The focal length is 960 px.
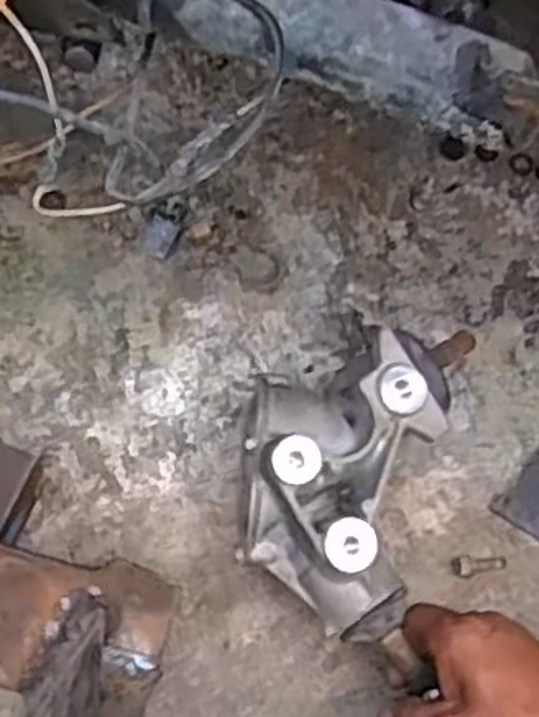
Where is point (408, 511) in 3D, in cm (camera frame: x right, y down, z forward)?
(9.4, 10.4, 64.4)

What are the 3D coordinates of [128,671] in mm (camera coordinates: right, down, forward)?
(-74, 166, 500)

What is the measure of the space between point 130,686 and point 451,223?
423 millimetres

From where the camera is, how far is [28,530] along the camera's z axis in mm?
619

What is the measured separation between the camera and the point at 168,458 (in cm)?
64.4

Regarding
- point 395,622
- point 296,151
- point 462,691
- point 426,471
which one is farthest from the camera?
point 296,151

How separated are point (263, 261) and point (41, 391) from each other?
0.186 metres

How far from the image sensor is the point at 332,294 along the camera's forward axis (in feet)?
2.313

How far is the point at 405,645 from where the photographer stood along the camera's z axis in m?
0.524

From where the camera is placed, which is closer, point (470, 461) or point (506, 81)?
point (506, 81)

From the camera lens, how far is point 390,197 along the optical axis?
0.743m

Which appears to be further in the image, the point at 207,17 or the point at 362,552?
the point at 362,552

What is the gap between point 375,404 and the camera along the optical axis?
0.536 metres

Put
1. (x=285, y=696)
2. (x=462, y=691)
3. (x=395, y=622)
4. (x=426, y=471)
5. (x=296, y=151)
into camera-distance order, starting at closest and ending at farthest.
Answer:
(x=462, y=691)
(x=395, y=622)
(x=285, y=696)
(x=426, y=471)
(x=296, y=151)

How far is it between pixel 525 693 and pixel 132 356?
1.144 ft

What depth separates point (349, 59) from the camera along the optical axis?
38.6 centimetres

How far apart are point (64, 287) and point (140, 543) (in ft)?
0.637

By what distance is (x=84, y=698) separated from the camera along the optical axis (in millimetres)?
468

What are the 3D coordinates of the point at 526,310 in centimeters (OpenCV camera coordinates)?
(19.1, -3.5, 71.4)

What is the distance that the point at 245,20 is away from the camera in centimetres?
38.5

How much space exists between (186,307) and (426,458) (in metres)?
0.200

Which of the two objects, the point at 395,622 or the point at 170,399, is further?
the point at 170,399

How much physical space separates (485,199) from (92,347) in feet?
1.053
